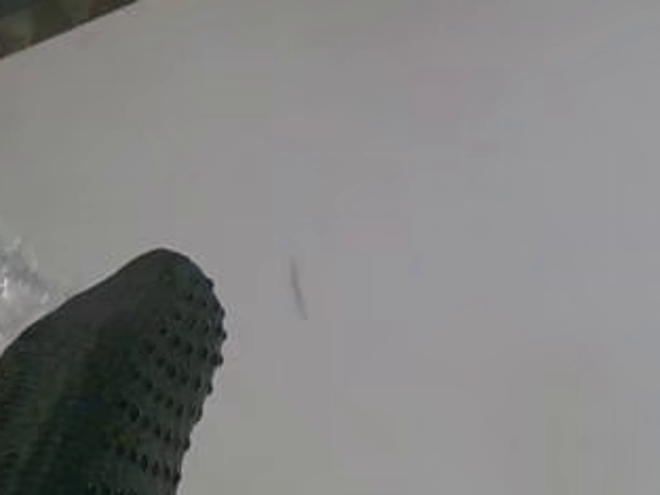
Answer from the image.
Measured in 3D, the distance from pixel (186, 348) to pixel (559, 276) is 15.8 cm.
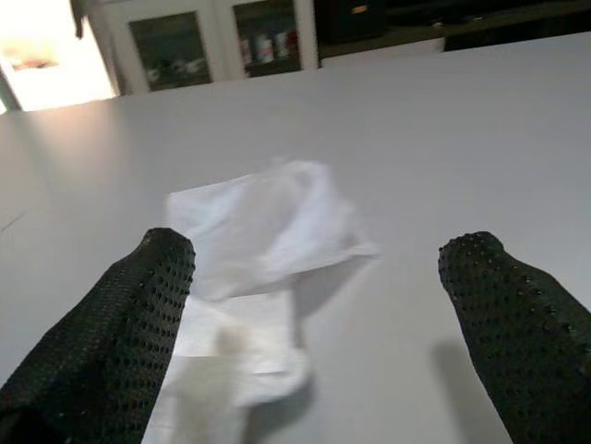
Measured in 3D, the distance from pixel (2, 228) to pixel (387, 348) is 28.6 cm.
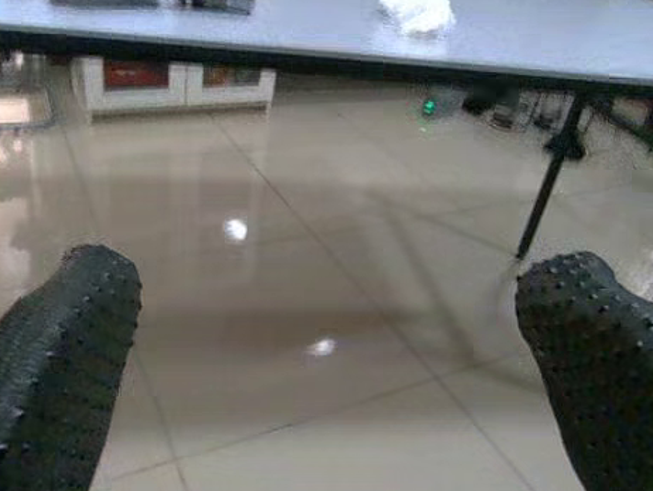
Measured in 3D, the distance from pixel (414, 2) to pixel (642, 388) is 65.8 cm.
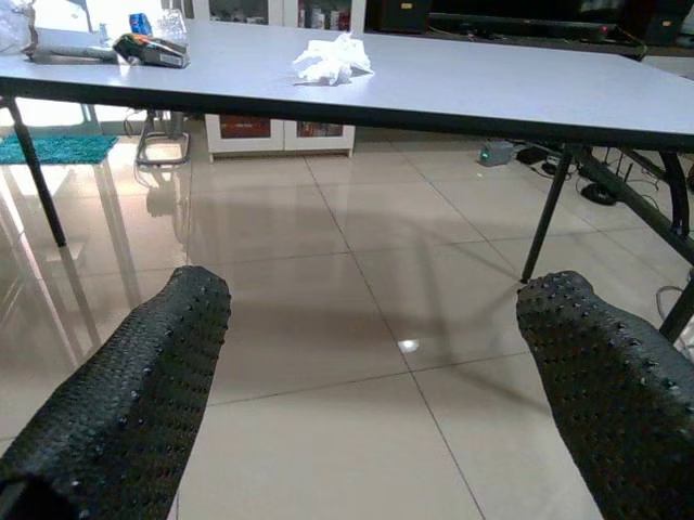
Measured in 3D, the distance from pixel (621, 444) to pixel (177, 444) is 7.0 cm.
